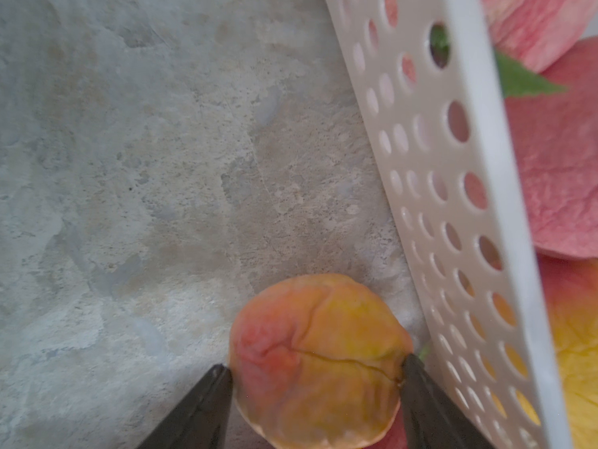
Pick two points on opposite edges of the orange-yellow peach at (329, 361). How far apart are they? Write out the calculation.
Physical size: about 5.8 cm
Opposite edges: (230, 361), (402, 361)
Size in the image = 402 - 230 = 172 px
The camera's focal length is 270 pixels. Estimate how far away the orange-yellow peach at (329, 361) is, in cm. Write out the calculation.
Depth = focal length * physical size / size in the image = 270 * 5.8 / 172 = 9.1 cm
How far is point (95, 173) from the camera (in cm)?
11.1
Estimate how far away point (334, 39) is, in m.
0.11
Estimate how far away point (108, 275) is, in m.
0.12
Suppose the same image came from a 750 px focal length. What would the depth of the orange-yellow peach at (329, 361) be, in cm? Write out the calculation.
Depth = focal length * physical size / size in the image = 750 * 5.8 / 172 = 25.3 cm
